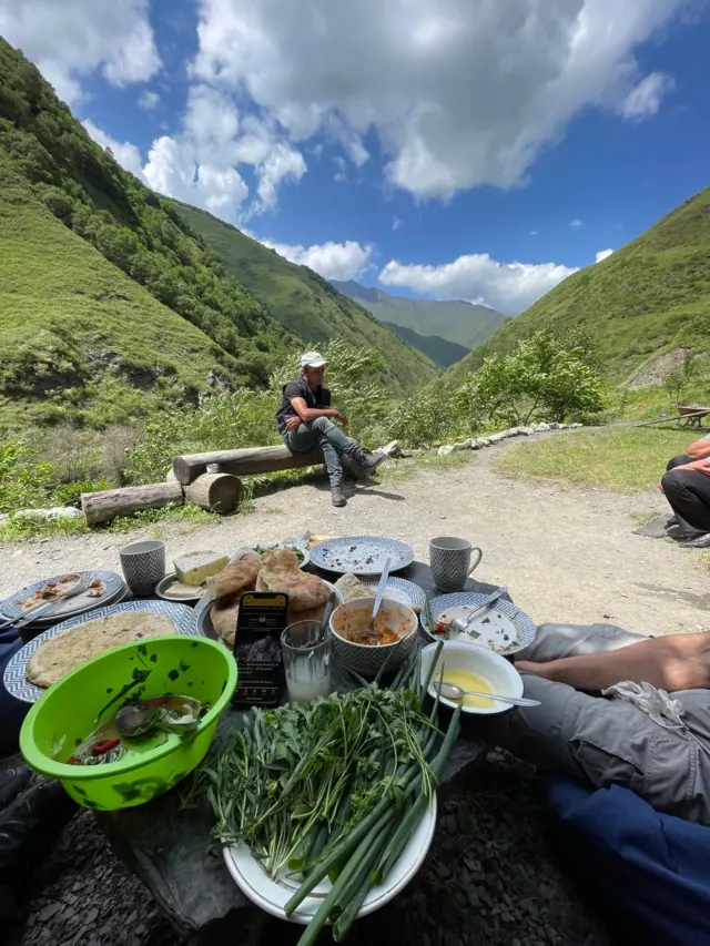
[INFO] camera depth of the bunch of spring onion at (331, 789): 49.7 cm.
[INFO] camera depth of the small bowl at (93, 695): 57.5 cm.
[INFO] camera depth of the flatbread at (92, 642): 70.6 cm.
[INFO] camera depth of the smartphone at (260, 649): 67.2 cm.
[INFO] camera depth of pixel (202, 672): 61.3 cm.
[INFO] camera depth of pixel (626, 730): 69.2 cm.
